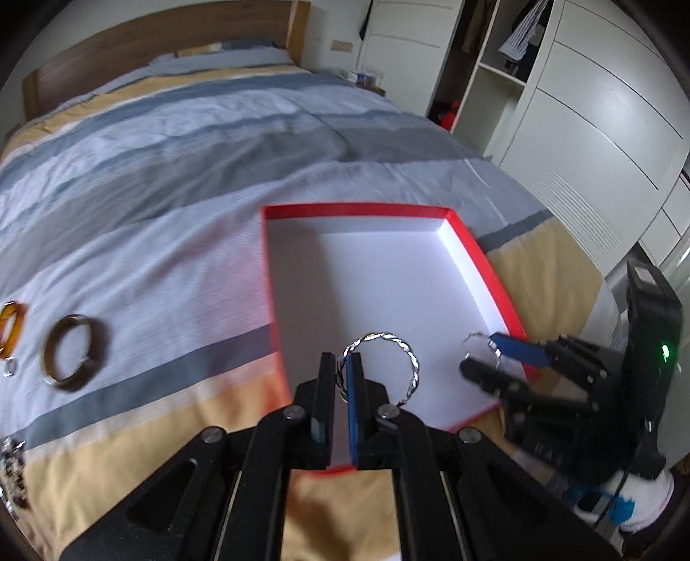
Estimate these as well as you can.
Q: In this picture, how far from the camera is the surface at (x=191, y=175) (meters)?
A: 0.289 meters
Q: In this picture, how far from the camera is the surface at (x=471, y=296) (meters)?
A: 0.250 meters
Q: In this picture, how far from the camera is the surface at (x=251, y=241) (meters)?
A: 0.238 meters
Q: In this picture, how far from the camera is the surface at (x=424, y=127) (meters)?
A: 0.542 meters
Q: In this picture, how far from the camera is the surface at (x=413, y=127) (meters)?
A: 0.524 meters
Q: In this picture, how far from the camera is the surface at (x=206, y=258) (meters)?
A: 0.218 meters
